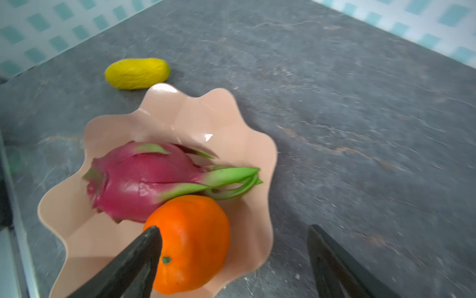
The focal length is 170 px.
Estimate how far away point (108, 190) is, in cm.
15.9
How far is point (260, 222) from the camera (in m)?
0.167
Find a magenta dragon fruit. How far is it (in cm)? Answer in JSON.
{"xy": [142, 174], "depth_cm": 16.3}
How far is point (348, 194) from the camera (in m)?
0.225
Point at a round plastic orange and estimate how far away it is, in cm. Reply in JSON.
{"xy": [191, 219], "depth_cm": 13.4}
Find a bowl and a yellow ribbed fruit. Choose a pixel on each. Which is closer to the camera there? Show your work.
Bowl: at (202, 122), depth ~ 24.9 cm
Yellow ribbed fruit: at (129, 73), depth ~ 30.1 cm
Compare the depths: 24.9 < 30.1
Closer: bowl
